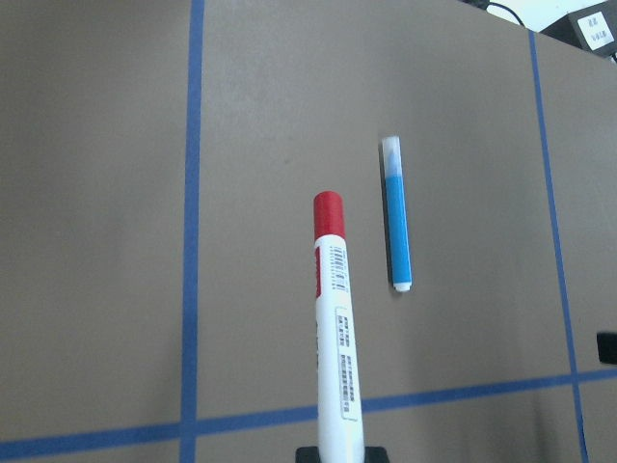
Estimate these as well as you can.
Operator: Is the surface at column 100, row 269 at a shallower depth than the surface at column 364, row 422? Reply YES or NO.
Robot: YES
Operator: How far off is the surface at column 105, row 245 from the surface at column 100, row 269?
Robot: 1.6 cm
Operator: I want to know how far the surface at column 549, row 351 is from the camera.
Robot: 46.2 cm
